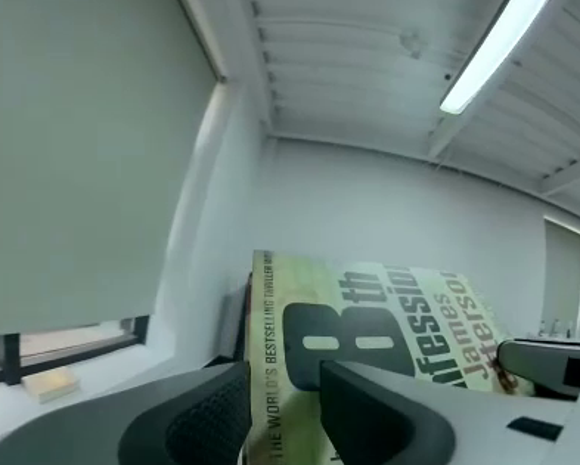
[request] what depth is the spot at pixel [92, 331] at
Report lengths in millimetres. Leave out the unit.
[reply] 1028
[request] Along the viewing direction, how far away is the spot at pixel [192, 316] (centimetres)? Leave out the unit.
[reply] 153.5
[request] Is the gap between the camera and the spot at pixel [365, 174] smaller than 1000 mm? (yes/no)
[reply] no
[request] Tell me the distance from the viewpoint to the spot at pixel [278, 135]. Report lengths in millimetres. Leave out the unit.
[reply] 2657
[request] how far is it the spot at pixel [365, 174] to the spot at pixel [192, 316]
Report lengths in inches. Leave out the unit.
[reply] 94.3
